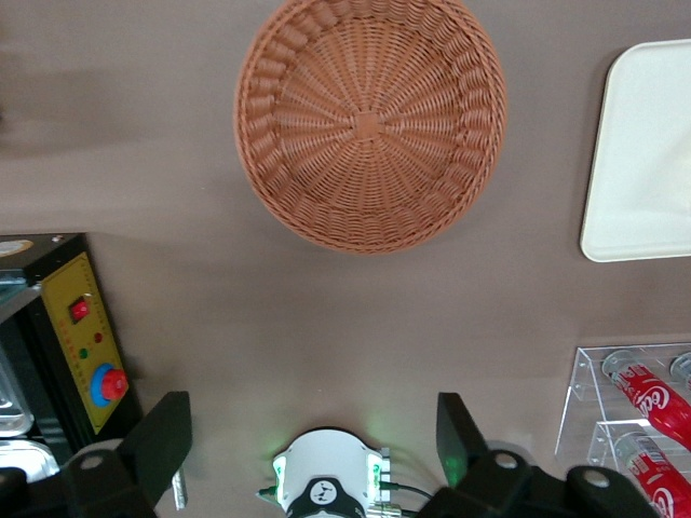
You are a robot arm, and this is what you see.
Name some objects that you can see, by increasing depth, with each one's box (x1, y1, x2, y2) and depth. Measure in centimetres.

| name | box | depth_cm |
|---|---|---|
| black and yellow machine | [0, 233, 143, 465] | 49.1 |
| round wicker basket | [235, 0, 506, 254] | 49.1 |
| red Coca-Cola bottle | [602, 351, 691, 450] | 52.4 |
| red Coca-Cola bottle | [614, 432, 691, 518] | 53.9 |
| white rectangular tray | [581, 40, 691, 262] | 54.7 |

